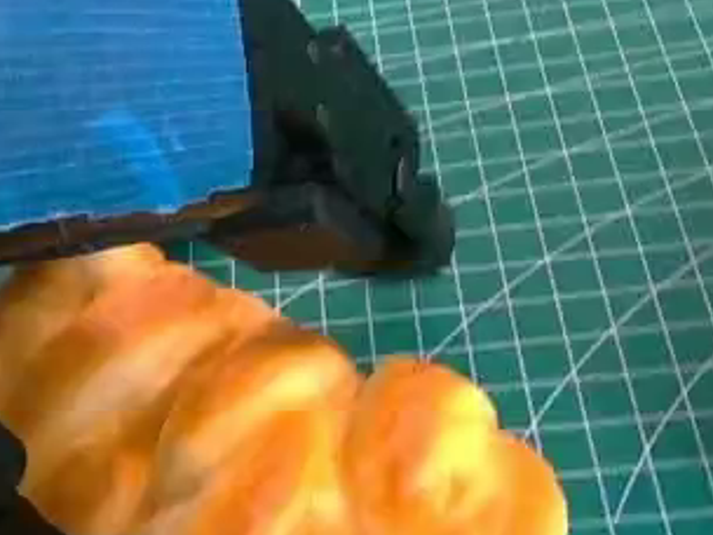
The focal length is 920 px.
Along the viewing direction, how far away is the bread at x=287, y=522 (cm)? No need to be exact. 12 cm.
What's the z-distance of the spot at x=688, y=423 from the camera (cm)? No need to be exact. 18 cm.
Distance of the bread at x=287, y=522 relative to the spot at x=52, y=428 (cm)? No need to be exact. 4 cm.
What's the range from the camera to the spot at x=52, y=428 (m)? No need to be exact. 0.13 m.
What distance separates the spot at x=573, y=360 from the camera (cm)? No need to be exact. 19 cm.
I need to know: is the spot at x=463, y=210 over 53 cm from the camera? No.
